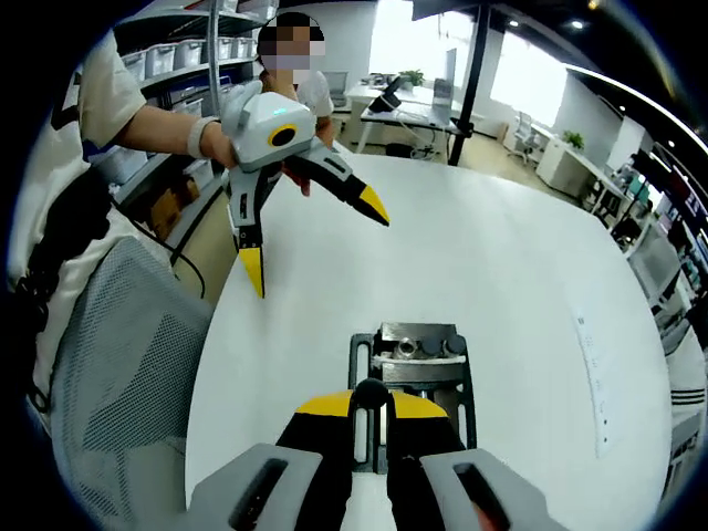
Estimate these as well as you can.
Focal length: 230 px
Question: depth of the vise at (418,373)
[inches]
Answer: 7.8 in.

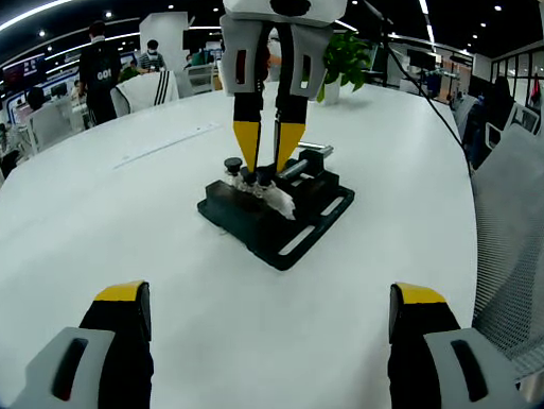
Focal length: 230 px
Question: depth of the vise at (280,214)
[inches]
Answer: 8.0 in.

